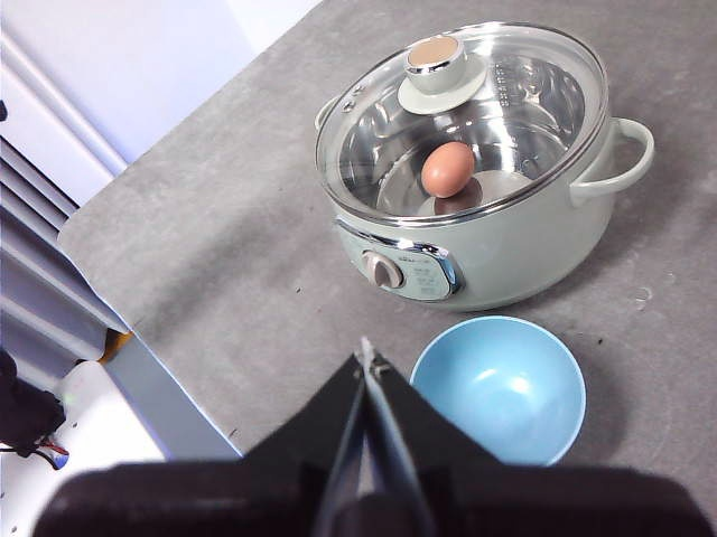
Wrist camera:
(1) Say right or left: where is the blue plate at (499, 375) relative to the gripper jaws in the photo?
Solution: Right.
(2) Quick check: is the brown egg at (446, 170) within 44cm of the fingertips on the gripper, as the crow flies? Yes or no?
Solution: Yes.
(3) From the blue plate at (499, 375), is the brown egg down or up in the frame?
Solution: Up.
